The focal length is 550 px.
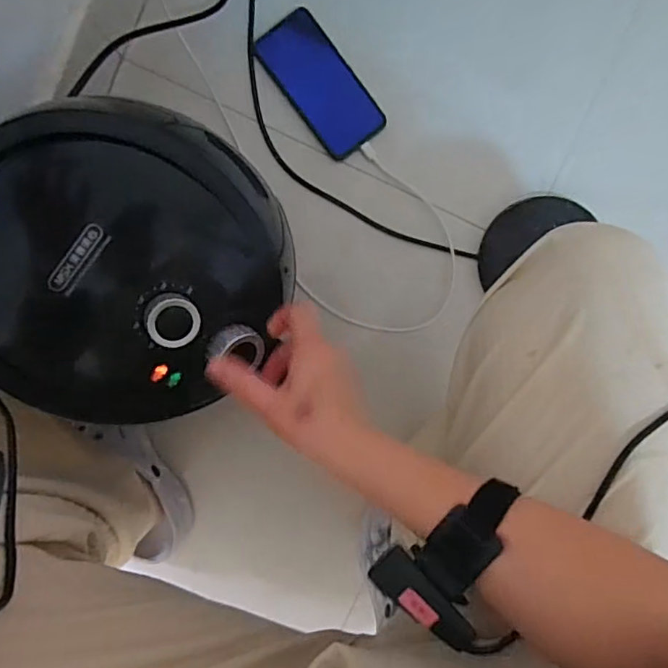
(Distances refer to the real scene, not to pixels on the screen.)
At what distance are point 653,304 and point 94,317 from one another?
1.358ft

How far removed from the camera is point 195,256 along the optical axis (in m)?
0.460

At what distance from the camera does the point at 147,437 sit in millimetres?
675

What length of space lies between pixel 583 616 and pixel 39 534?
1.059ft

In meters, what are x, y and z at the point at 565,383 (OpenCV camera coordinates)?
(0.162, 0.035, 0.386)

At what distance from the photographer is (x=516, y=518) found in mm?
321

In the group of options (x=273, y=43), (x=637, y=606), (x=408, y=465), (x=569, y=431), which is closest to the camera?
(x=637, y=606)

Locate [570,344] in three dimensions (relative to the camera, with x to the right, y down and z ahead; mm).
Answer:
(167, 8, 392)

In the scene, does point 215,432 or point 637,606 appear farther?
point 215,432

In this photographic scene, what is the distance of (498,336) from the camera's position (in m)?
0.423

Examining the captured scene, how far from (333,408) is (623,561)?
0.188 meters

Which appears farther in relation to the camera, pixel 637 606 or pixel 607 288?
pixel 607 288

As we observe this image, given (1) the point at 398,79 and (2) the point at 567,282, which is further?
(1) the point at 398,79

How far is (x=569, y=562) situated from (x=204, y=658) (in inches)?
9.14

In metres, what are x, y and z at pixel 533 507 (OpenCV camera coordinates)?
(0.118, 0.103, 0.326)

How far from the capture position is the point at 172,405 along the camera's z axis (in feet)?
1.482

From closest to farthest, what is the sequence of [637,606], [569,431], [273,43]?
[637,606]
[569,431]
[273,43]

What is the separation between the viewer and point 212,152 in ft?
1.393

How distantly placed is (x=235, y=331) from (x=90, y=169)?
0.541 ft

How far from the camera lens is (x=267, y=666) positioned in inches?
14.74

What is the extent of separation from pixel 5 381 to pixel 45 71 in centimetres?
32.5

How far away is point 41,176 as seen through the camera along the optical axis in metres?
0.402

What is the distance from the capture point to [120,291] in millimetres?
431
